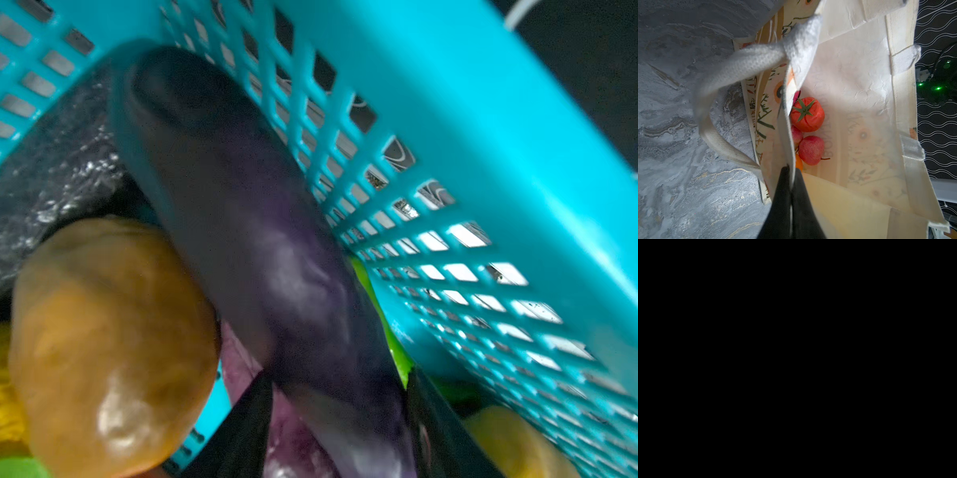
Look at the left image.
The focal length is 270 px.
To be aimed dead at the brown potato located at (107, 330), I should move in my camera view up.
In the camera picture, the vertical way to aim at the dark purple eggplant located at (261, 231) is up.
